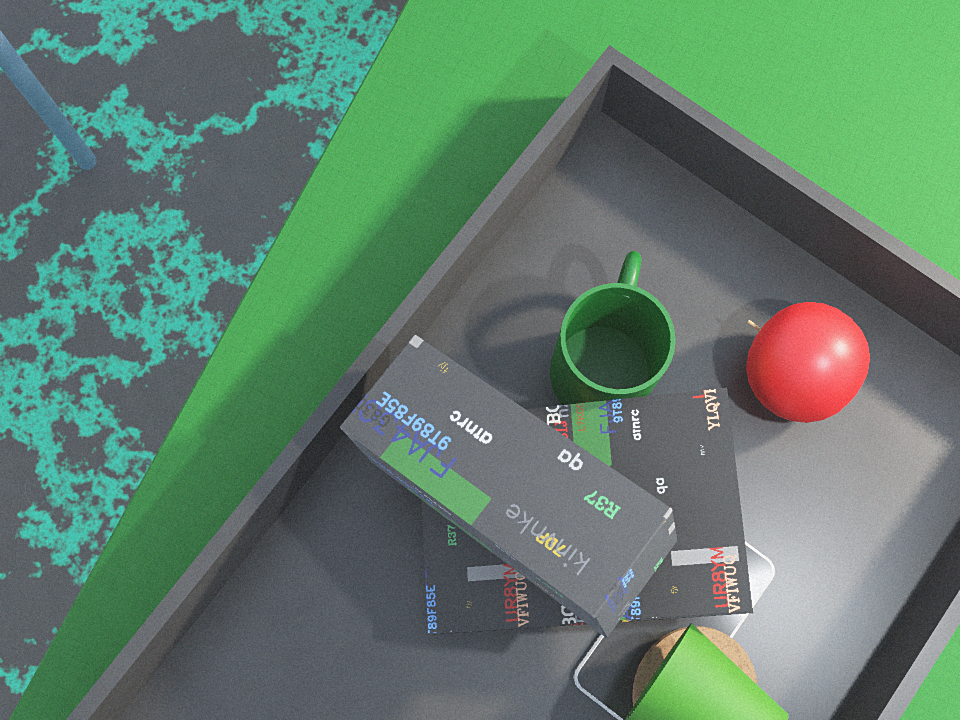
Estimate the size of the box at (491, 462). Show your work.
Actual span ≈ 19.8 cm
Opposite edges: (379, 378), (648, 580)
Span in the image = √((648 - 379)² + (580 - 378)²) = 336 px
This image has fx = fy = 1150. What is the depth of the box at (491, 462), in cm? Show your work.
Depth = focal length · actual span / span in the image = 1150 · 19.8 / 336 = 67.8 cm
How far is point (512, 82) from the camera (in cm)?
87.3
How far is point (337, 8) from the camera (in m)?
1.833
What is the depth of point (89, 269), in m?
1.722
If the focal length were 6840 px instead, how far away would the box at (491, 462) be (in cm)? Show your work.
Depth = focal length · actual span / span in the image = 6840 · 19.8 / 336 = 403.1 cm
